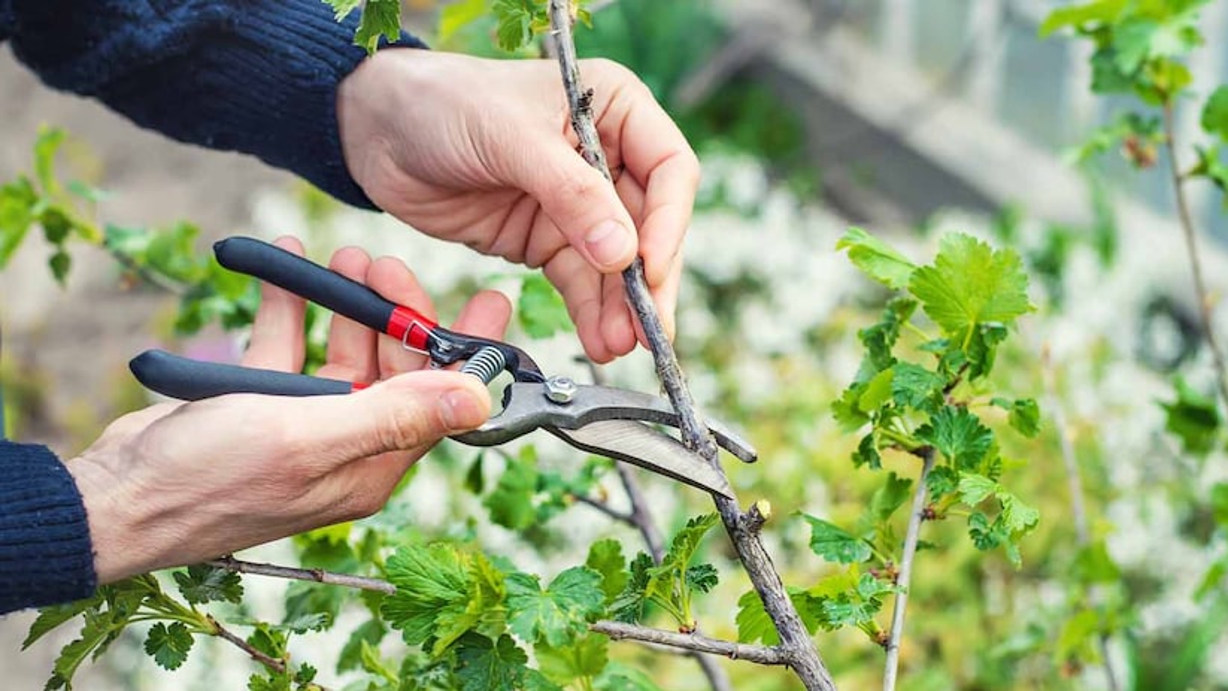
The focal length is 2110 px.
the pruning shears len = 209 millimeters
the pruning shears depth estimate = 718 millimeters
